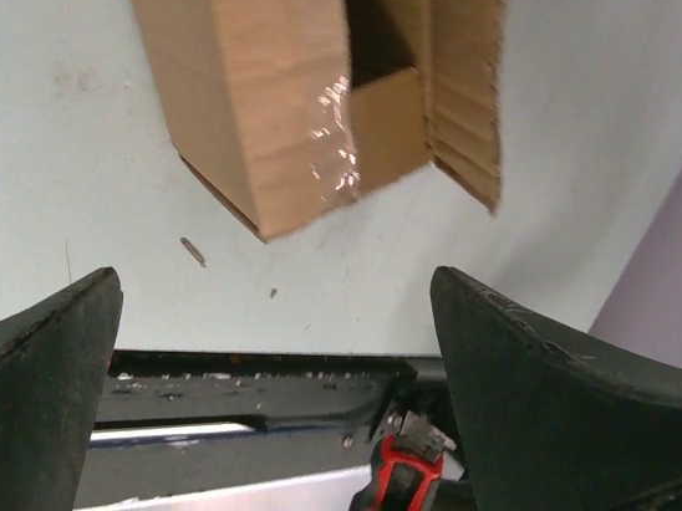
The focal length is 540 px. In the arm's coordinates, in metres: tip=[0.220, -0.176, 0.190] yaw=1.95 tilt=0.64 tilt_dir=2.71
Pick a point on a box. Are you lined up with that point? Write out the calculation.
Box: at (319, 16)
Where the gripper would land if lowered straight down: (117, 114)
Gap right in the picture ≈ 0.051 m
Gap up in the picture ≈ 0.060 m
Picture right, in the arm's axes = (cos(yaw), sin(yaw)) = (cos(1.95), sin(1.95)) = (-0.370, 0.929)
Picture up, in the arm's axes = (-sin(yaw), cos(yaw)) = (-0.929, -0.370)
Move = gap right × picture right + gap up × picture up = 0.051 × (-0.370, 0.929) + 0.060 × (-0.929, -0.370) = (-0.075, 0.025) m
Target = tip + move = (0.220, -0.176) + (-0.075, 0.025) = (0.145, -0.151) m
Distance to move = √((-0.075)² + 0.025²) = 0.079 m
Lined up (within 0.02 m)? 0.079 ≥ 0.02, so no
